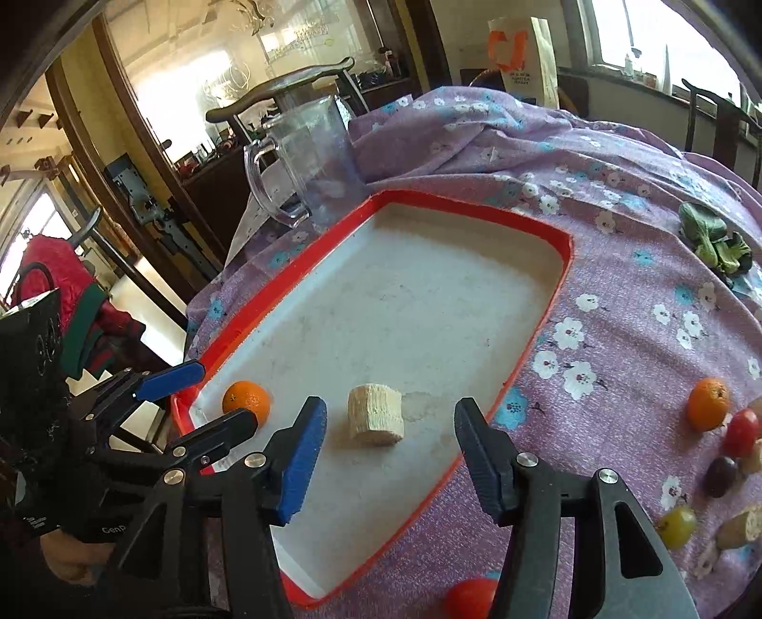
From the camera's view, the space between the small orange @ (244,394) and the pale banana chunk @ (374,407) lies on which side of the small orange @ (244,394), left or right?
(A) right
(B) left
A
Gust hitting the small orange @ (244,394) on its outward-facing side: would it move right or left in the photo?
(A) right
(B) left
A
